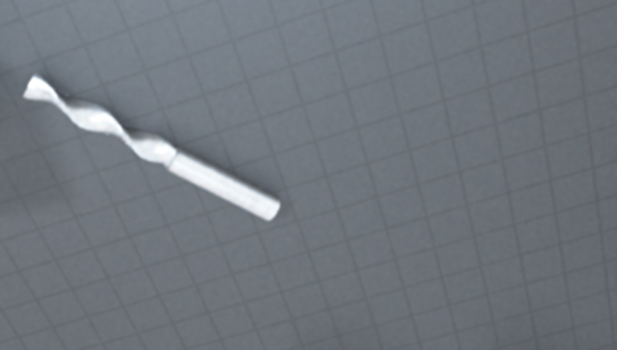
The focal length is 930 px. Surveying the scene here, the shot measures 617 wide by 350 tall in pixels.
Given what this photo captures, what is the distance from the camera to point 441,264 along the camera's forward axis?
217 mm

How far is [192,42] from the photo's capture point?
0.590 feet

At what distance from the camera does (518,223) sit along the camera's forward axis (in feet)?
0.699

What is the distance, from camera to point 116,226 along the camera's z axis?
200mm

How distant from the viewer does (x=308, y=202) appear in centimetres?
20.3

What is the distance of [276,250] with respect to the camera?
20.9 cm
